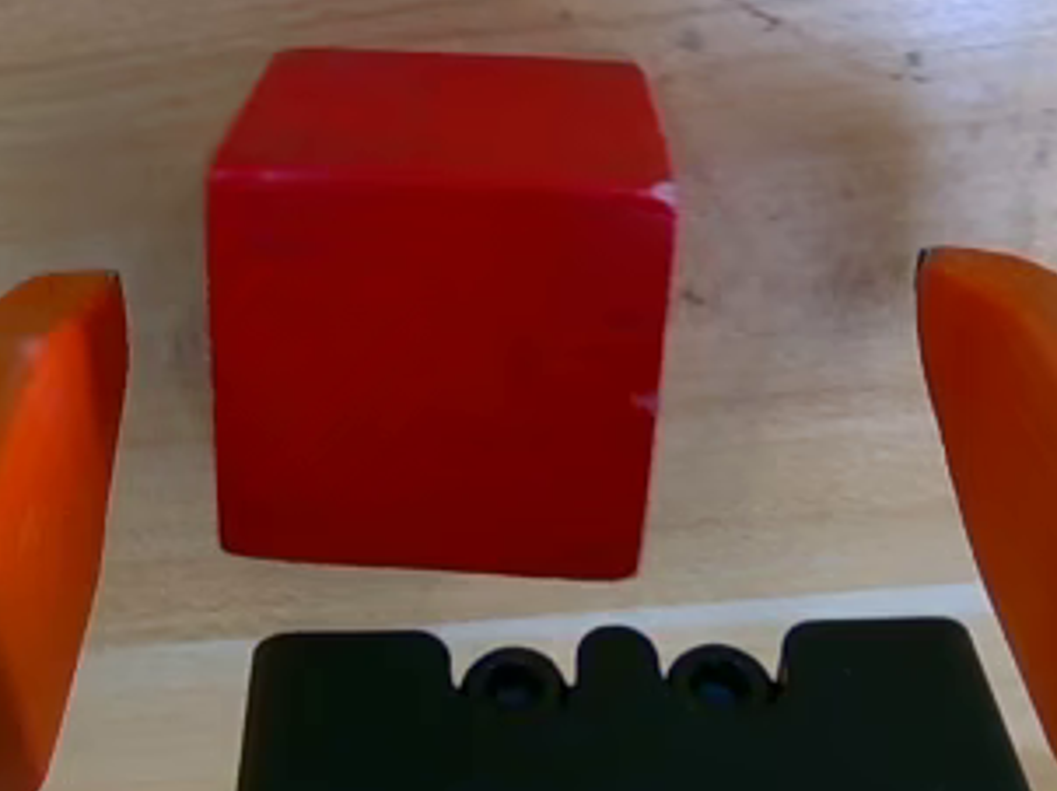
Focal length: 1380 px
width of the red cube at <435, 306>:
37 mm
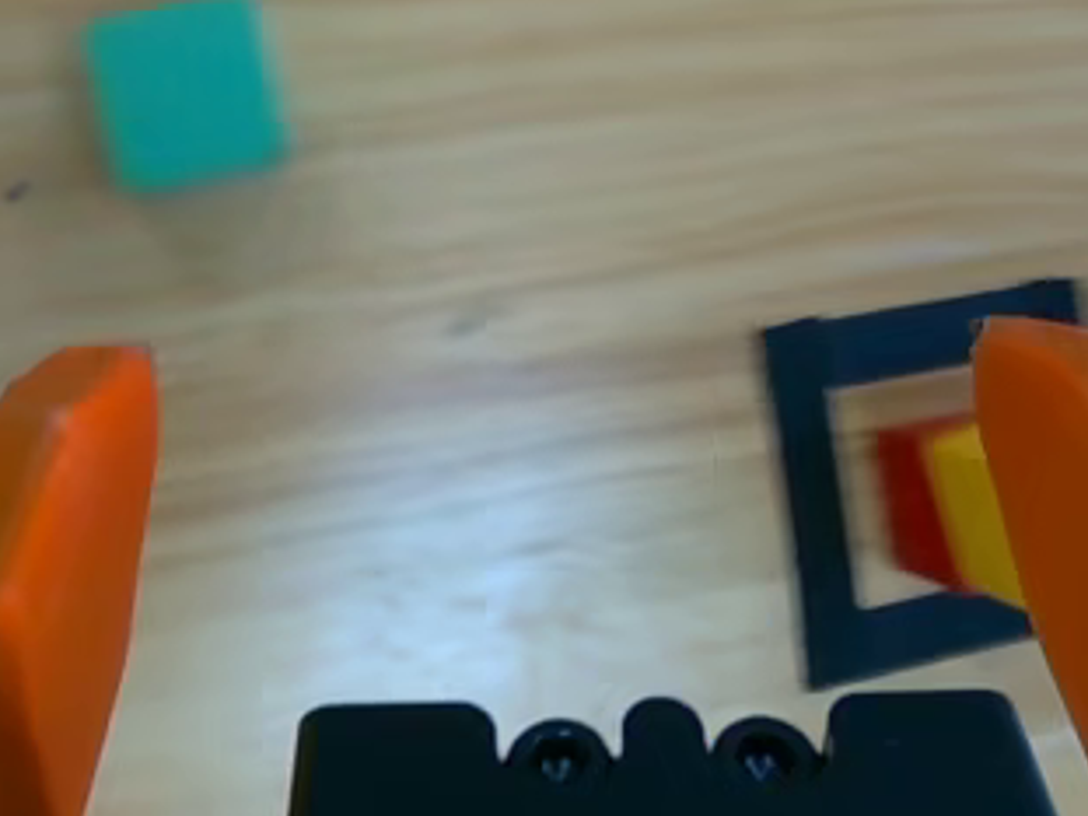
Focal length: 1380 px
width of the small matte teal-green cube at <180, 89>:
43 mm
